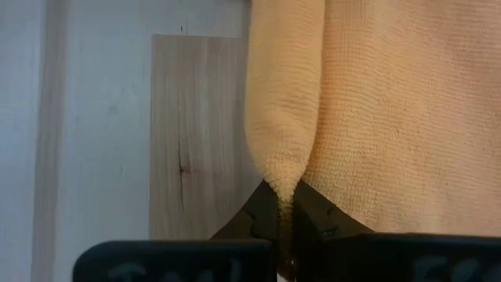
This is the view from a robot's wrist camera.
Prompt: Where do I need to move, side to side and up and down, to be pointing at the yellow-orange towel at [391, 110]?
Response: 2.0 in right, 1.2 in up

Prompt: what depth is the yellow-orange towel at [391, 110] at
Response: about 4.4 in

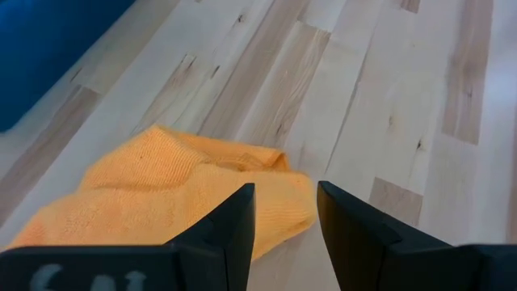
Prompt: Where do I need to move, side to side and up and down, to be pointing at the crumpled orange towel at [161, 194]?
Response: 3.0 in left, 1.3 in down

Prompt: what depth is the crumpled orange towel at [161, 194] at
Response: about 6.8 in

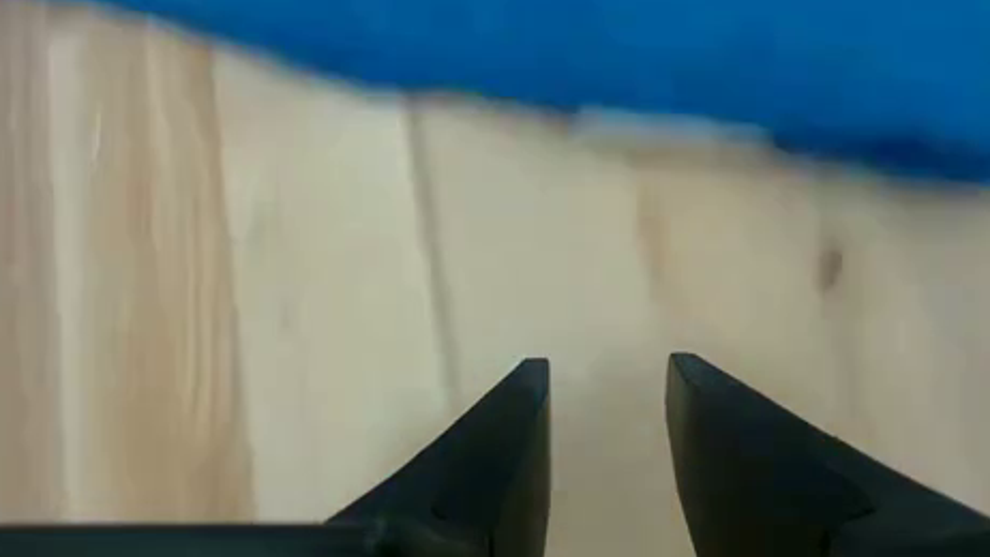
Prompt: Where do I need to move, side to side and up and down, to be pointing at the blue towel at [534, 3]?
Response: 0.4 in left, 2.3 in up

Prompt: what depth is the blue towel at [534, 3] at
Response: about 5.8 in

